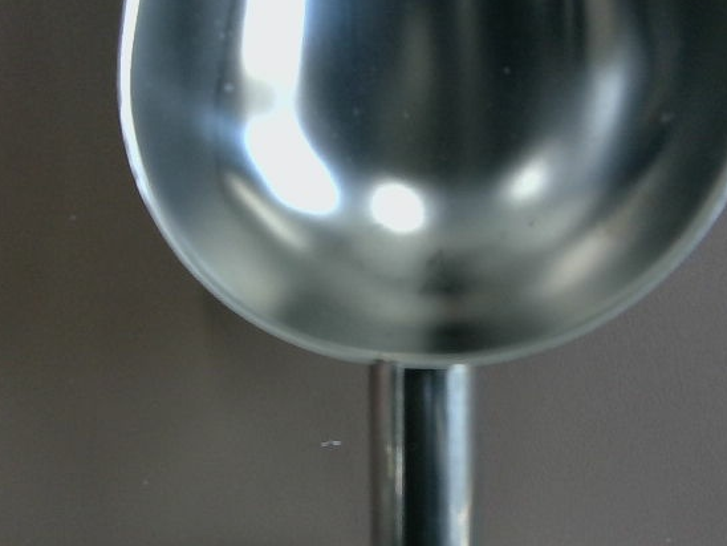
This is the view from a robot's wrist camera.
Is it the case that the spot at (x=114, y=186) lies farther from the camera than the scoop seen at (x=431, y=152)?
yes

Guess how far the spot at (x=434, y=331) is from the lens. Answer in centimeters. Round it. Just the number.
11

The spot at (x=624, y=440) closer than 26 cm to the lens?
yes

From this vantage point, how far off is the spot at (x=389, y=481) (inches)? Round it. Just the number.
4

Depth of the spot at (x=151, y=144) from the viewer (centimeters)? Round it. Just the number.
12

